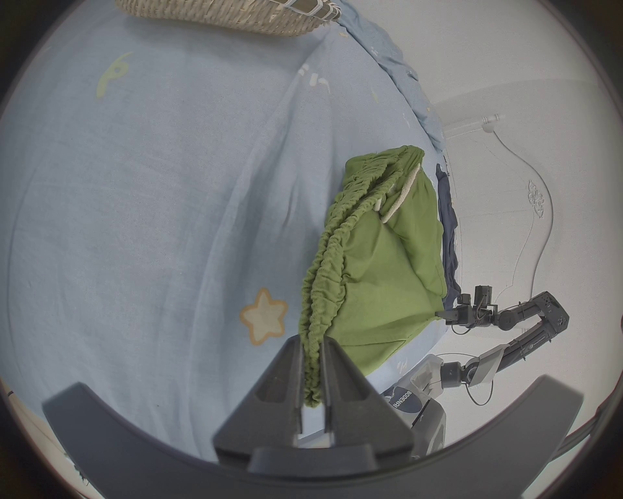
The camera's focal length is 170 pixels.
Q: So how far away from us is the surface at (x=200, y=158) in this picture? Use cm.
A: 8.5 cm.
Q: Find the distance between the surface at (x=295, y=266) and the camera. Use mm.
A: It's about 126 mm away.
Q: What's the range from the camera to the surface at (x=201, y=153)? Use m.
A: The surface at (x=201, y=153) sits about 0.085 m away.
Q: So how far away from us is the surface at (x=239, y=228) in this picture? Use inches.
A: Its depth is about 4.0 in.
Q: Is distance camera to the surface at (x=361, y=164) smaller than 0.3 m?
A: yep
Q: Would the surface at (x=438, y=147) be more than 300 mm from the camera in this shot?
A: yep
